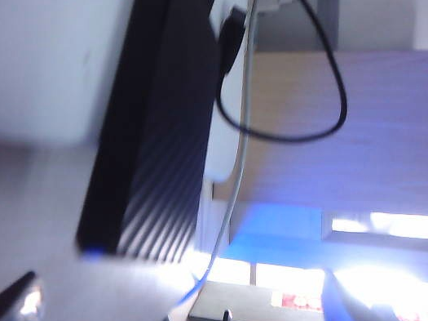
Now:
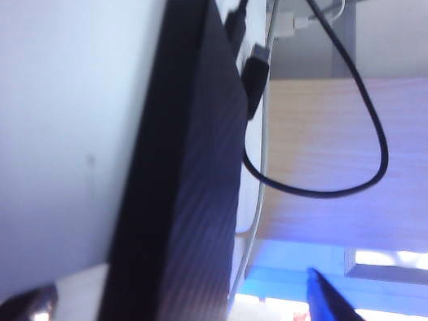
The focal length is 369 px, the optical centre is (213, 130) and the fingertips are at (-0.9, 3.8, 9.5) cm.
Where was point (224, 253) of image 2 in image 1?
[194, 174]
